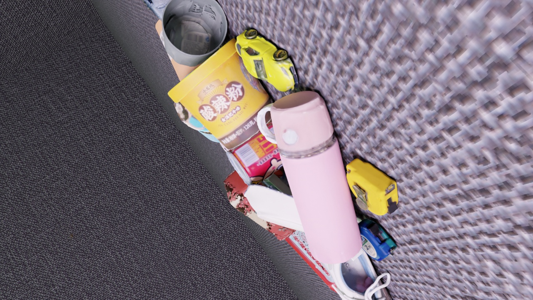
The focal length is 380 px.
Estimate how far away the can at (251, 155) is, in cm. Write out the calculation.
Opposite edges: (235, 170), (276, 145)
Real size ≈ 7.1 cm
Size in pixels = √((276 − 235)² + (170 − 145)²) = 48 px
Distance = focal length × real size / size in pixels = 380 × 7.1 / 48 = 56.2 cm
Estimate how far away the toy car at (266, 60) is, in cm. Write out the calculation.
Opposite edges: (236, 39), (298, 83)
Real size ≈ 8.7 cm
Size in pixels = √((298 − 236)² + (83 − 39)²) = 76 px
Distance = focal length × real size / size in pixels = 380 × 8.7 / 76 = 43.5 cm
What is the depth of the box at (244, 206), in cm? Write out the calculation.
Opposite edges: (225, 179), (285, 239)
Real size ≈ 16.9 cm
Size in pixels = √((285 − 225)² + (239 − 179)²) = 85 px
Distance = focal length × real size / size in pixels = 380 × 16.9 / 85 = 75.6 cm
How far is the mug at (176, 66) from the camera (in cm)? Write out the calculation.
Opposite edges: (154, 24), (192, 71)
Real size ≈ 10.5 cm
Size in pixels = √((192 − 154)² + (71 − 24)²) = 60 px
Distance = focal length × real size / size in pixels = 380 × 10.5 / 60 = 66.5 cm
